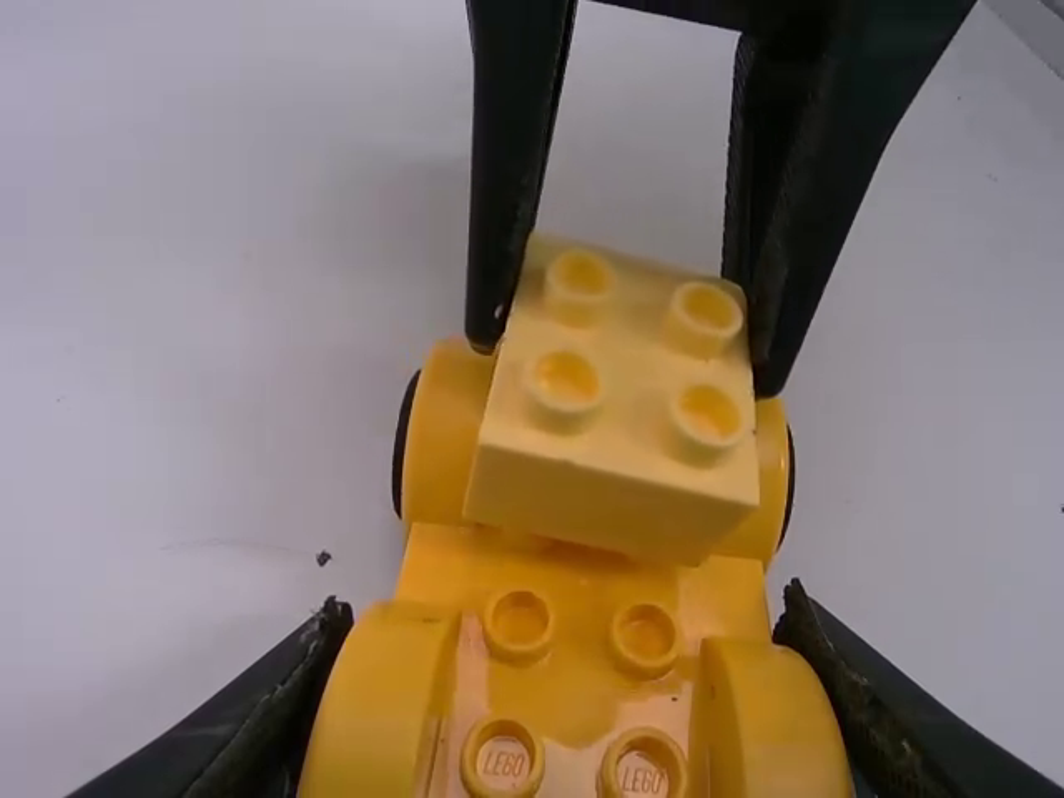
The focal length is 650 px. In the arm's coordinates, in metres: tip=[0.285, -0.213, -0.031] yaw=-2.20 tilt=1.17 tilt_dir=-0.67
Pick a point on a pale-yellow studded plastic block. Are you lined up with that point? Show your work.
Pale-yellow studded plastic block: at (615, 441)
Where the gripper would land, going straight down: (549, 640)
Gap right in the picture ≈ 0.005 m
Gap up in the picture ≈ 0.011 m
Picture right, in the arm's axes = (cos(yaw), sin(yaw)) = (cos(-2.20), sin(-2.20)) = (-0.589, -0.808)
Picture up, in the arm's axes = (-sin(yaw), cos(yaw)) = (0.808, -0.589)
Move = gap right × picture right + gap up × picture up = 0.005 × (-0.589, -0.808) + 0.011 × (0.808, -0.589) = (0.006, -0.011) m
Goal = tip + move = (0.285, -0.213) + (0.006, -0.011) = (0.291, -0.224) m
Length of the move = √(0.006² + (-0.011)²) = 0.013 m
Lined up (within 0.02 m)? 0.013 < 0.02, so yes
